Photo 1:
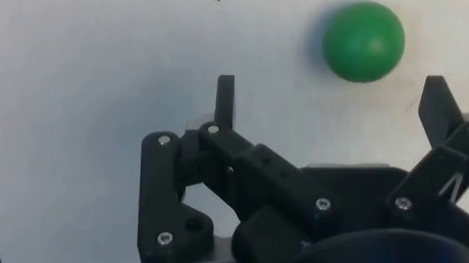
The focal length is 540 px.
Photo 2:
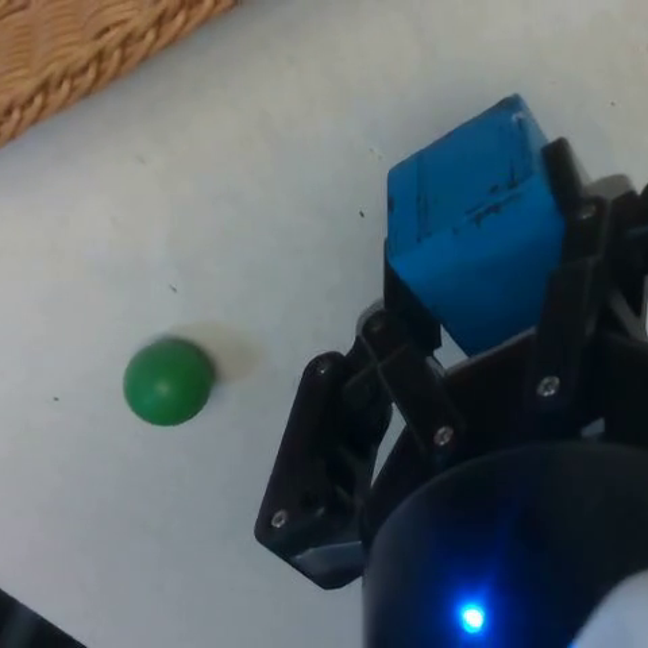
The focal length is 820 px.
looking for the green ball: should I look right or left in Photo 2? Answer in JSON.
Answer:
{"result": "left"}
